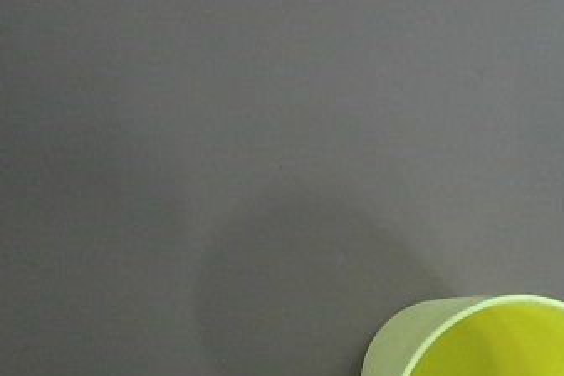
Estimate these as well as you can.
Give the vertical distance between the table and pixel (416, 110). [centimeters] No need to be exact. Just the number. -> 0
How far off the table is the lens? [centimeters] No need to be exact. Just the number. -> 29
